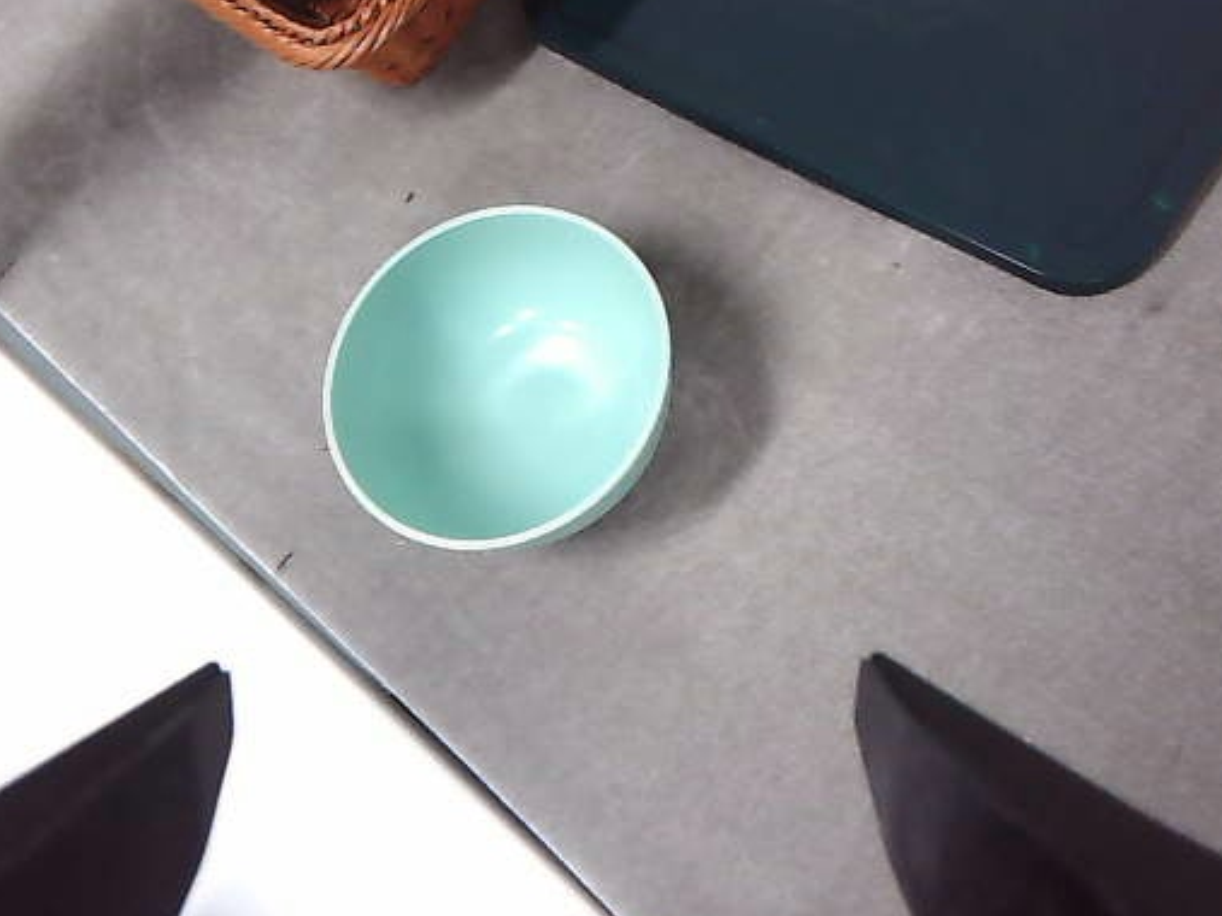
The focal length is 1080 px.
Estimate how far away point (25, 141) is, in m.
0.54
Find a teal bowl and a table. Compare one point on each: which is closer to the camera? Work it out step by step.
Teal bowl: at (497, 379), depth ≈ 40.4 cm
Table: at (914, 507), depth ≈ 35.0 cm
Comparison: 35.0 < 40.4
Closer to the camera: table
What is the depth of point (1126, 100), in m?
0.36
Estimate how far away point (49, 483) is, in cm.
47.0
